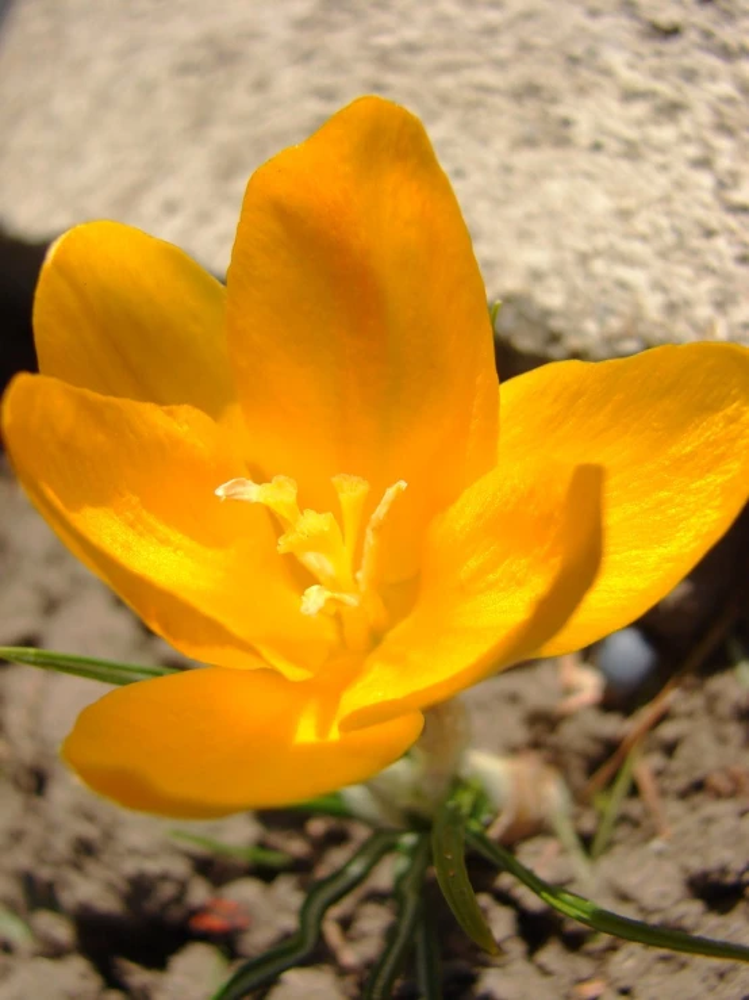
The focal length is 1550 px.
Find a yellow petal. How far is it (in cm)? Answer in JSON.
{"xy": [361, 321], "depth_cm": 10.6}
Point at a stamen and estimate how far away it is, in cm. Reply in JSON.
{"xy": [331, 550], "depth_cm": 10.7}
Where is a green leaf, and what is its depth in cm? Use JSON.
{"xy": [458, 873], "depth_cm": 10.3}
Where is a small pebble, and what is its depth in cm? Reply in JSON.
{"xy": [625, 661], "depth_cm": 14.2}
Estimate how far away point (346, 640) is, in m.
0.106
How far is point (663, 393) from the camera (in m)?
0.097
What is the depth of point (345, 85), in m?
0.159
